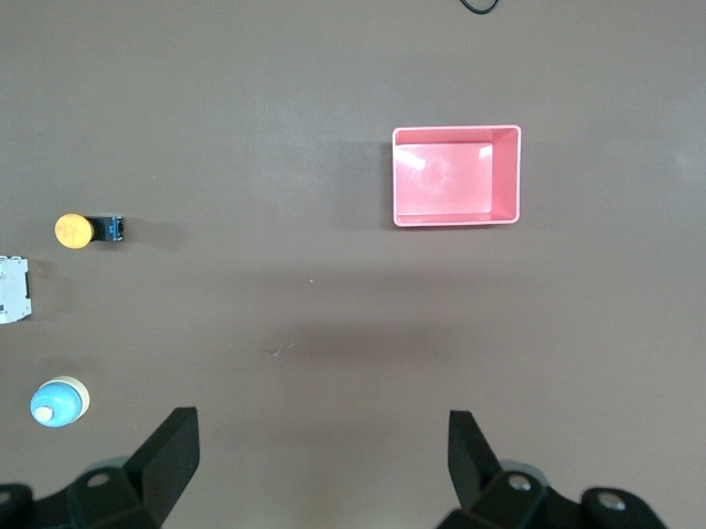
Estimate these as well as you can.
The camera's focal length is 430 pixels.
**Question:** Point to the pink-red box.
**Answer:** <457, 176>

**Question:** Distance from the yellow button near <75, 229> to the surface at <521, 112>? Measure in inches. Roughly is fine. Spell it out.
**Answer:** Twenty-two inches.

